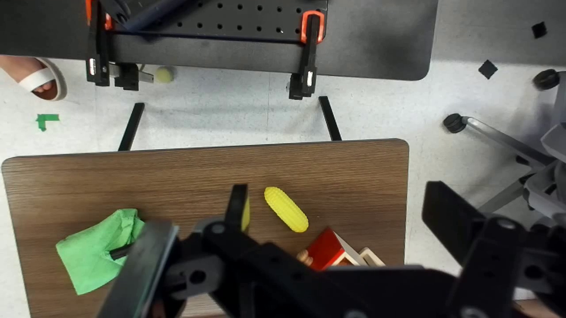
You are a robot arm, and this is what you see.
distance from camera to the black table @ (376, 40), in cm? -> approx. 49.7 centimeters
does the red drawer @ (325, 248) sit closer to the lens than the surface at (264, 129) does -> yep
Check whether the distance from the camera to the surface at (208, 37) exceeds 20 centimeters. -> yep
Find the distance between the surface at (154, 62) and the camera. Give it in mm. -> approx. 481 millimeters
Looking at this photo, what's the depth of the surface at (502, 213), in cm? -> approx. 131.5 centimeters
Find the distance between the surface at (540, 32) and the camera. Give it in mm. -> approx. 1230 millimeters
